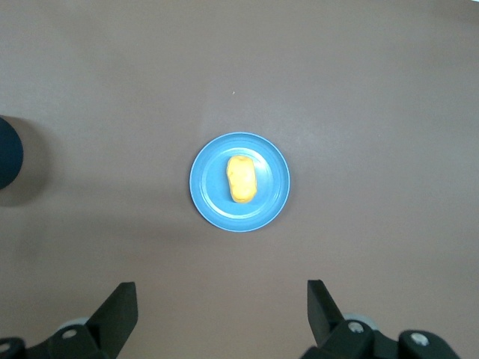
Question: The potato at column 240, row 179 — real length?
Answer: approx. 91 mm

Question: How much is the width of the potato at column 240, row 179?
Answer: approx. 51 mm

